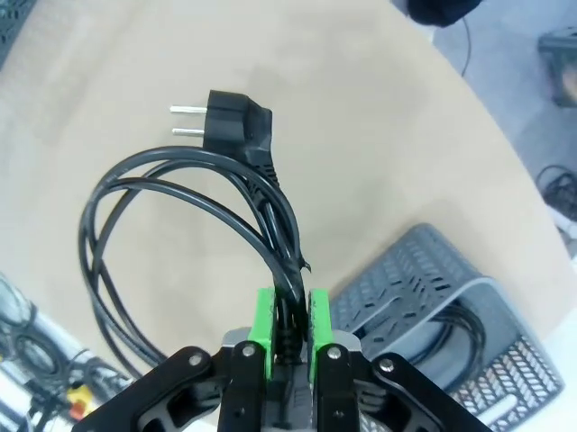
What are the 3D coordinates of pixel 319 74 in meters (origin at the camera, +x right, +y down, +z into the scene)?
(0.028, -0.132, 0.269)

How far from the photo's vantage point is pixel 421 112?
277mm

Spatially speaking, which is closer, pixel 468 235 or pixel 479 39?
pixel 468 235

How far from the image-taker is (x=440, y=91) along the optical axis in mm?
268

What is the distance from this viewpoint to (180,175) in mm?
311

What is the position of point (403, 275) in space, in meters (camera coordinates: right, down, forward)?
(0.104, 0.047, 0.281)

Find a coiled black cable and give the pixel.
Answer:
(194, 202)

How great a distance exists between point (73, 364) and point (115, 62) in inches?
29.43

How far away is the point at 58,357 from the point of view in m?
0.636

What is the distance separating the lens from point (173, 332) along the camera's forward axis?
15.47 inches

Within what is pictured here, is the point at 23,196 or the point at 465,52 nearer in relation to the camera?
the point at 23,196

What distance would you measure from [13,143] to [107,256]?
19.7cm

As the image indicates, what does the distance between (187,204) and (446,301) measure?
253mm

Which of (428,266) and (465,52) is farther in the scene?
(465,52)

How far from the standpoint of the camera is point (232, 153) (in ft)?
0.441

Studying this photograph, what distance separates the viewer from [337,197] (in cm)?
31.4

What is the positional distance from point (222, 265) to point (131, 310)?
0.497 feet

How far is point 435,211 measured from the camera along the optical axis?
0.315m
